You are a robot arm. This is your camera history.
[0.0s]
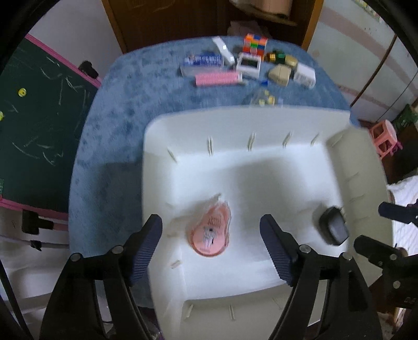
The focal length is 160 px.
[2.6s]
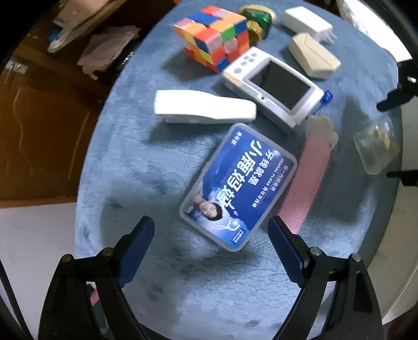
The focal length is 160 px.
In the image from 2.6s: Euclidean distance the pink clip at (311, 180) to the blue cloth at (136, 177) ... 17.1 cm.
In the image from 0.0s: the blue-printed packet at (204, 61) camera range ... 26.6 cm.
